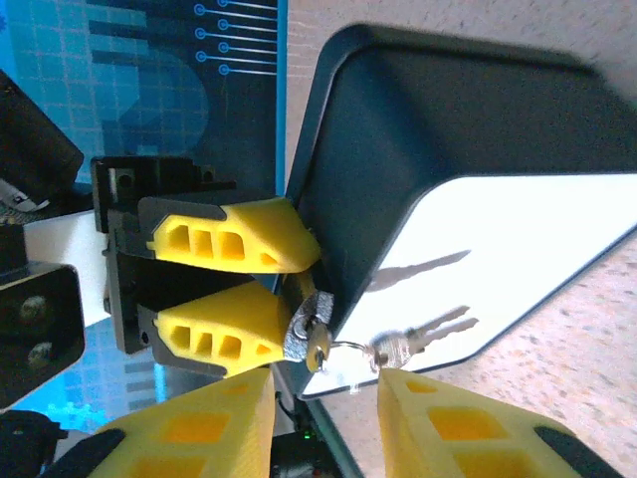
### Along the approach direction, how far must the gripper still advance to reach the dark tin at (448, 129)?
1.6 in

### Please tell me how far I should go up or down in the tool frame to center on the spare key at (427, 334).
1.5 in down

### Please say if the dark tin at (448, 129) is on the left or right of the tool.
Right

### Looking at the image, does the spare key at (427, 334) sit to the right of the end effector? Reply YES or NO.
YES

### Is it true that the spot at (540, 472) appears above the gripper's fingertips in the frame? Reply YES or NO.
NO

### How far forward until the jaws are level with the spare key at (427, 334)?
2.6 in

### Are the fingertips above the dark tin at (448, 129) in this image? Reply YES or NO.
NO

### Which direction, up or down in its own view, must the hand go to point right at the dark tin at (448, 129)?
Up

